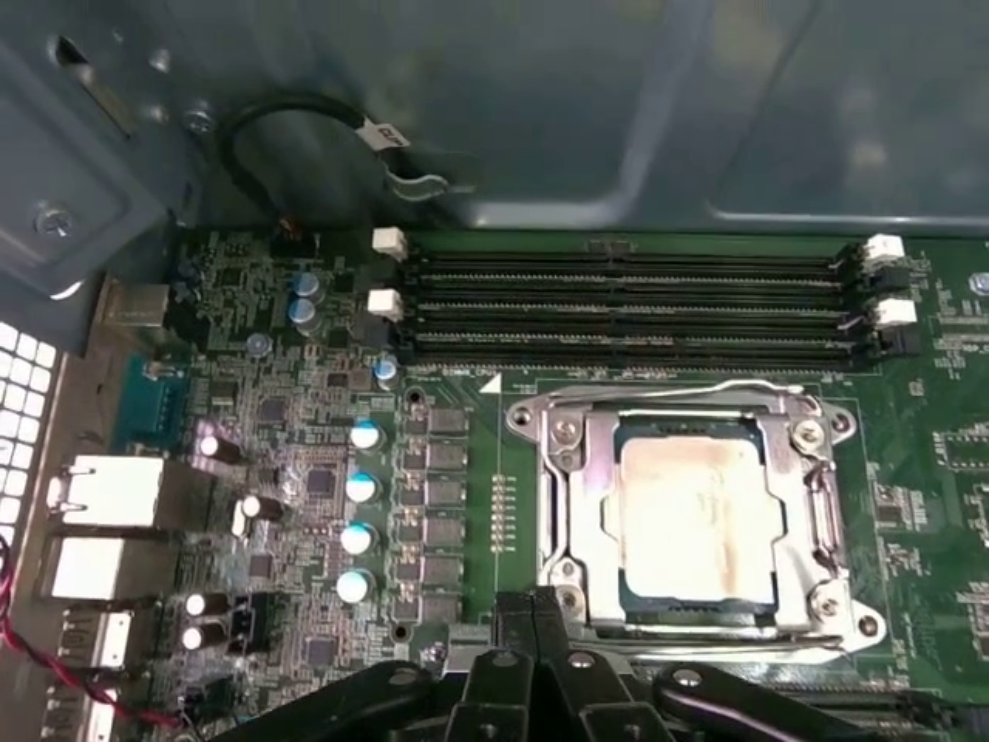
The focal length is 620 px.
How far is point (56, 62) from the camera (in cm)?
11.2
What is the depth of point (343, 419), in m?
0.183
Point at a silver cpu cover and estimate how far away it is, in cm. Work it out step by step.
Pixel: (691, 541)
Edge pixels: (539, 530), (839, 519)
Apparent size = √((839 − 539)² + (530 − 519)²) = 300 px
Physical size ≈ 8.2 cm
Depth = focal length × physical size ÷ apparent size = 620 × 8.2 ÷ 300 = 16.9 cm
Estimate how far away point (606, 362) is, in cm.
18.6
